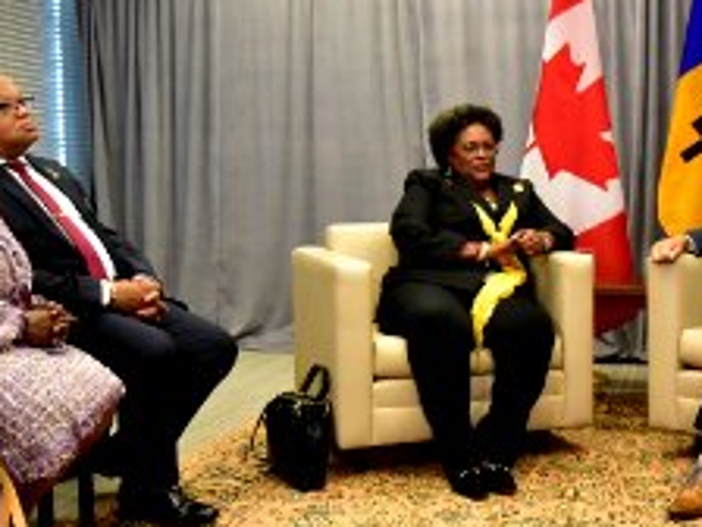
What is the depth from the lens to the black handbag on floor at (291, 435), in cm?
294.9
